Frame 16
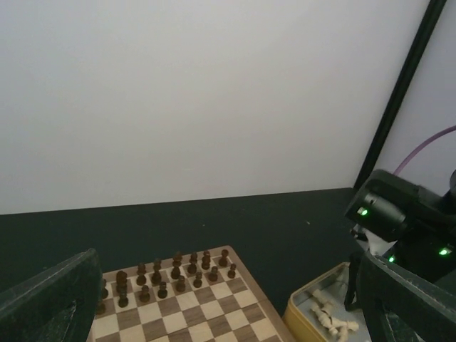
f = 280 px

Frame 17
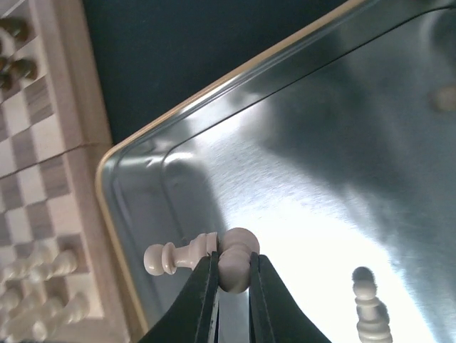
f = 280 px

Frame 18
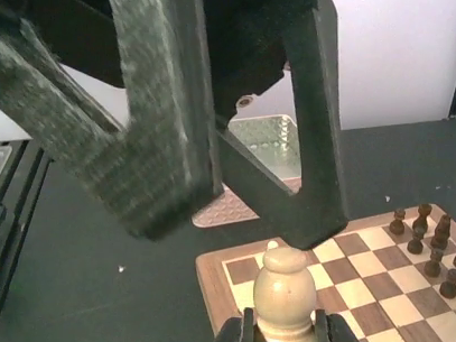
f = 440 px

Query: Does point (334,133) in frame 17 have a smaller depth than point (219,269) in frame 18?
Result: yep
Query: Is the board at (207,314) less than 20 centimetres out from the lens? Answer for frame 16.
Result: nope
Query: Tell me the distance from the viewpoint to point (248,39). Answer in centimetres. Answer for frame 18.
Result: around 13.7 centimetres
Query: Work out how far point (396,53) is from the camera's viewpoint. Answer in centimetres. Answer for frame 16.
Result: around 81.0 centimetres
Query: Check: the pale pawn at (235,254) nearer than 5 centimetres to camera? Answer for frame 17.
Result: nope
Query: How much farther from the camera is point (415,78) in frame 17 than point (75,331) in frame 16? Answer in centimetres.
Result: 4.3 centimetres
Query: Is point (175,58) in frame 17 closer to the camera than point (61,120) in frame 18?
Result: nope
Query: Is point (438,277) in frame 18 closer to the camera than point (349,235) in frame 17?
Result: nope
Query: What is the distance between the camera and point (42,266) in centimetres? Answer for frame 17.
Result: around 18.6 centimetres
